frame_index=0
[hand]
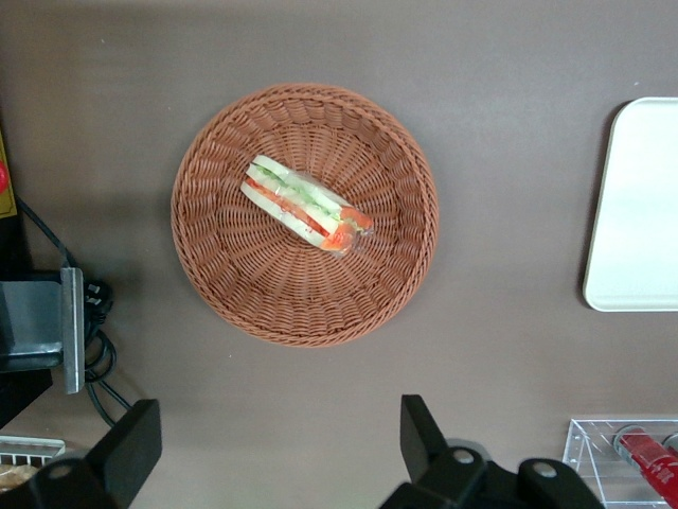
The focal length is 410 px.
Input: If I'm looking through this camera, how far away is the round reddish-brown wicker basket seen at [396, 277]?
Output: The distance between the lens and the round reddish-brown wicker basket seen at [396, 277] is 49.8cm.
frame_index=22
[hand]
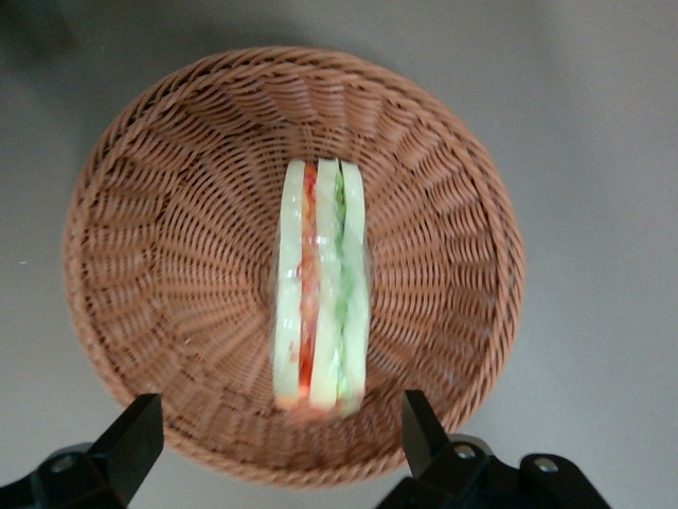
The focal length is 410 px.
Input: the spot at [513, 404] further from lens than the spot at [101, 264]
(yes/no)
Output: yes
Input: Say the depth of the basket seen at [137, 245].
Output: The basket seen at [137, 245] is at a depth of 29.4cm.
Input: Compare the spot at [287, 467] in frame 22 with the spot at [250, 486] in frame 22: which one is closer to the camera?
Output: Depth-wise, of the spot at [287, 467] in frame 22 and the spot at [250, 486] in frame 22, the nearer is the spot at [287, 467] in frame 22.
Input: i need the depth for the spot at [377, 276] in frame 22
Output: Measured from the camera, the spot at [377, 276] in frame 22 is 29.8cm away.
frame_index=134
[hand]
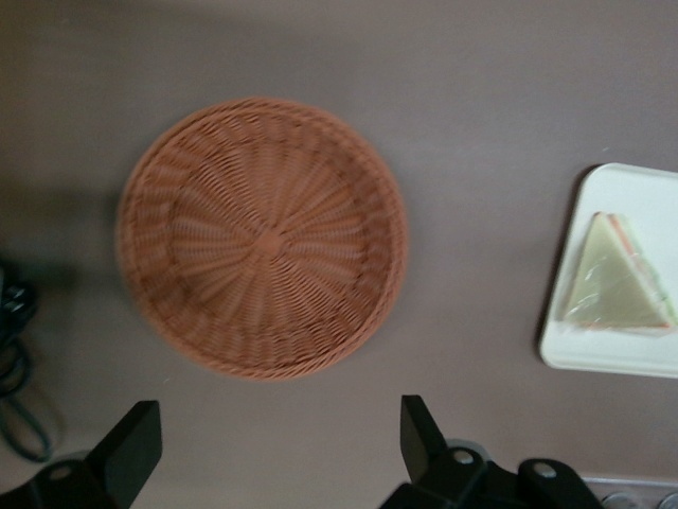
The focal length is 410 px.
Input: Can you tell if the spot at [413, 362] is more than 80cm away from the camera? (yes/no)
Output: no
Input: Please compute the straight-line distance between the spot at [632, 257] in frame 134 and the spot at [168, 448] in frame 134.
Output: The spot at [168, 448] in frame 134 lies at a distance from the spot at [632, 257] in frame 134 of about 64.1cm.
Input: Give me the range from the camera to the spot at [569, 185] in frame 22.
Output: In camera coordinates, the spot at [569, 185] in frame 22 has a depth of 29.4cm.
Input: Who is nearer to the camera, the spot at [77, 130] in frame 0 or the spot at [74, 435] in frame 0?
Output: Of the spot at [77, 130] in frame 0 and the spot at [74, 435] in frame 0, the shallower in depth is the spot at [77, 130] in frame 0.
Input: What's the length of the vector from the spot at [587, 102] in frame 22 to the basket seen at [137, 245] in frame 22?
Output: The actual distance between the spot at [587, 102] in frame 22 and the basket seen at [137, 245] in frame 22 is close to 33.1cm.
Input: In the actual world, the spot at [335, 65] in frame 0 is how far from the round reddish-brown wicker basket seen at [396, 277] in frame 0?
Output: The spot at [335, 65] in frame 0 and the round reddish-brown wicker basket seen at [396, 277] in frame 0 are 25.5cm apart.
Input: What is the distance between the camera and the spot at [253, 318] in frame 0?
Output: The camera sees the spot at [253, 318] in frame 0 at a depth of 50.0cm.
